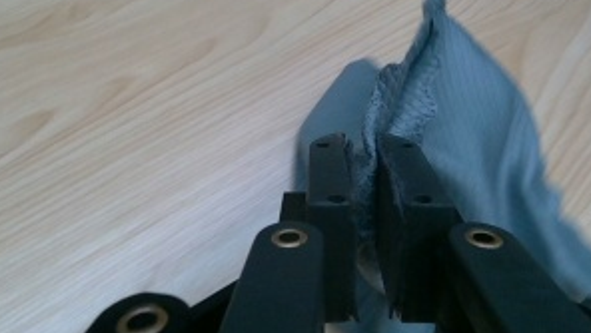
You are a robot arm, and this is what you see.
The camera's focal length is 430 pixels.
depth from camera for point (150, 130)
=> approx. 19.4 cm
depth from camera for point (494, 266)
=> approx. 6.4 cm
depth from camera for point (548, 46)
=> approx. 24.2 cm
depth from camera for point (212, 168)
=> approx. 18.6 cm
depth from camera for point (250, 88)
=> approx. 21.1 cm
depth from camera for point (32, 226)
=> approx. 16.7 cm
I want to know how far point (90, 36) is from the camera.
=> approx. 22.4 cm
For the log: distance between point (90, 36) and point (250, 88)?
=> approx. 8.9 cm
